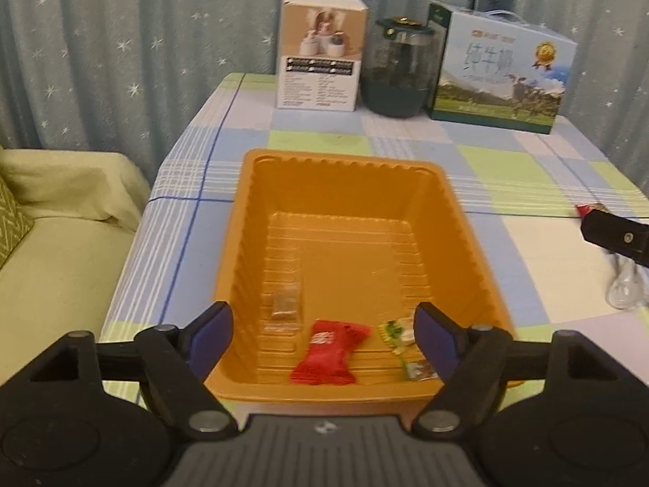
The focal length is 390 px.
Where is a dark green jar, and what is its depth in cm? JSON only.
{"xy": [401, 75], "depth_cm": 62.1}
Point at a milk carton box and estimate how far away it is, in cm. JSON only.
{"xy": [498, 75], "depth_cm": 62.6}
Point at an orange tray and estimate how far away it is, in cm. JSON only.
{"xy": [351, 180], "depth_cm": 41.8}
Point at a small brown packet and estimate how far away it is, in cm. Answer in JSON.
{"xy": [282, 306], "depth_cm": 32.2}
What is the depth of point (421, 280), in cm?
37.6
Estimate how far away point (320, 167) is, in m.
0.410
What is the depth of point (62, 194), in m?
0.816
